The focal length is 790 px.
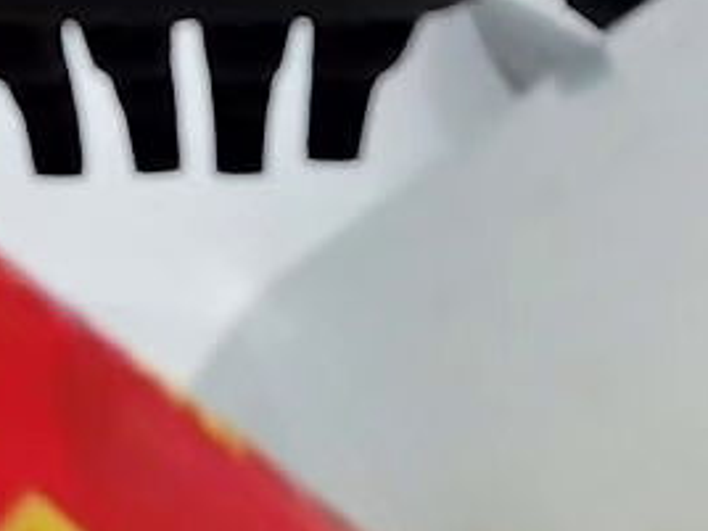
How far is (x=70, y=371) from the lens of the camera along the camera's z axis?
16.1 cm

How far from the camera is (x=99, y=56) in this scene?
110mm

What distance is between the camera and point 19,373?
0.155 meters

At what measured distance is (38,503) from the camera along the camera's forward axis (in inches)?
5.90

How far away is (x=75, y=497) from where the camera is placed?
0.152m

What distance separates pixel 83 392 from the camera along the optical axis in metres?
0.161

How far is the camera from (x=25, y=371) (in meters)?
0.156

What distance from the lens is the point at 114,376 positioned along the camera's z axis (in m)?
0.167

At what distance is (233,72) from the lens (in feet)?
0.354
